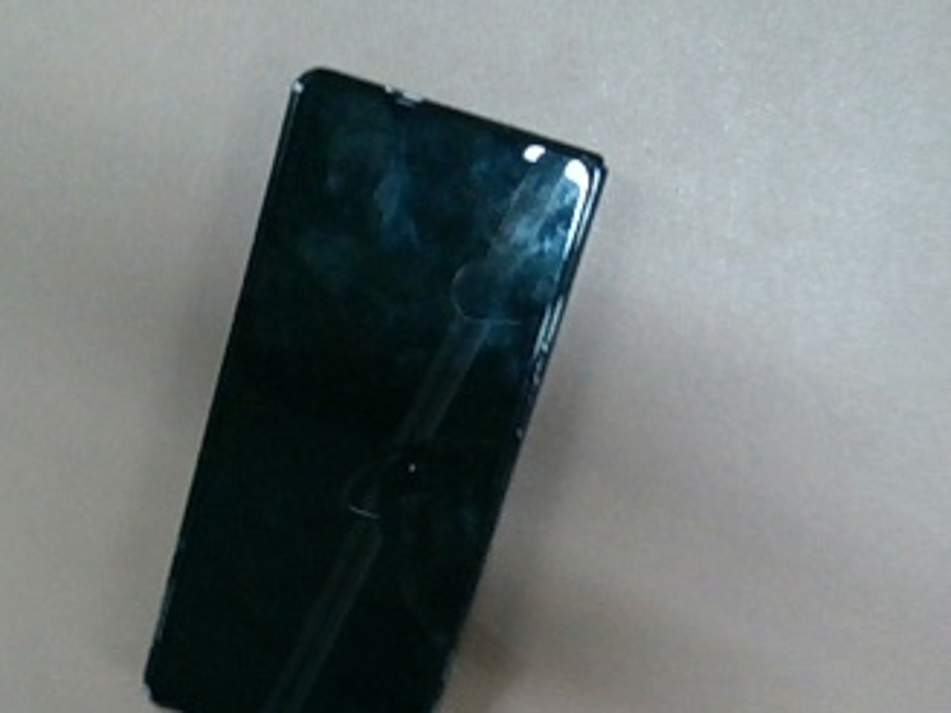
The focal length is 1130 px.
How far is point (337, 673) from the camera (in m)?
0.26
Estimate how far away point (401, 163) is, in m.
0.23
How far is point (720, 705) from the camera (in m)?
0.28
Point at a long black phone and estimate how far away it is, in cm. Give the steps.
Location: (421, 233)
Endpoints: (219, 381), (507, 469)
Apparent span = √((507 - 219)² + (469 - 381)²) = 301 px
Real span ≈ 6.6 cm
Distance = focal length · real span / apparent span = 1130 · 6.6 / 301 = 24.8 cm
